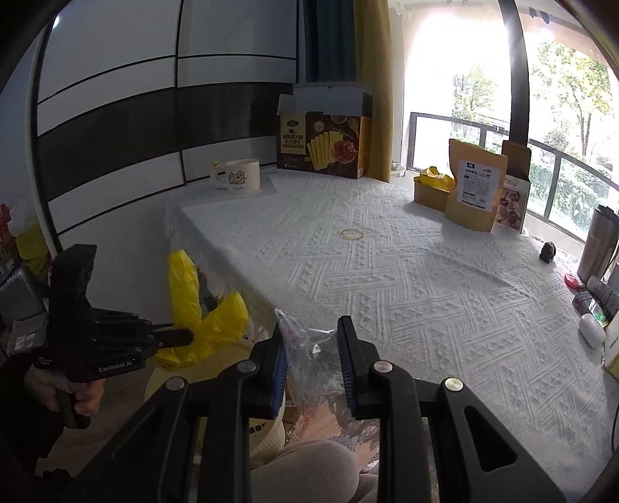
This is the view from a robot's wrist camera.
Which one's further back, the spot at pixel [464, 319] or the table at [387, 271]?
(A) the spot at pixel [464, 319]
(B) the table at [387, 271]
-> (B) the table at [387, 271]
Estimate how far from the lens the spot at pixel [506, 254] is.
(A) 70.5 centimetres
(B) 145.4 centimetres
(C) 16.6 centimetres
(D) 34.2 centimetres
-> (D) 34.2 centimetres
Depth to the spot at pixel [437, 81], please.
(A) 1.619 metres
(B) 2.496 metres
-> (A) 1.619 metres
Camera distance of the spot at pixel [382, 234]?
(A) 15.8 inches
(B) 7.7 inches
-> (A) 15.8 inches
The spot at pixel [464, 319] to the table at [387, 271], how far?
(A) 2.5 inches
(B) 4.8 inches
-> (B) 4.8 inches
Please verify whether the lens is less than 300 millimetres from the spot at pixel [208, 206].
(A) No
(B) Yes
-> (A) No
